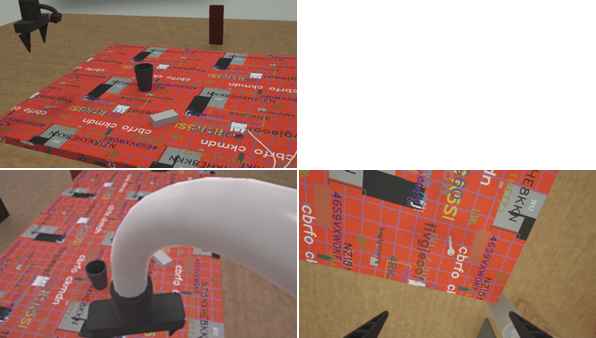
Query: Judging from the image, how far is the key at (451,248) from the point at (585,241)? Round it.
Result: 1.6m
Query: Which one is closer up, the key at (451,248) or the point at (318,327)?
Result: the key at (451,248)
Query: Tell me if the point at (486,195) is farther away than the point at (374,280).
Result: no
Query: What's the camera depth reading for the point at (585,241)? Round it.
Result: 1.2m
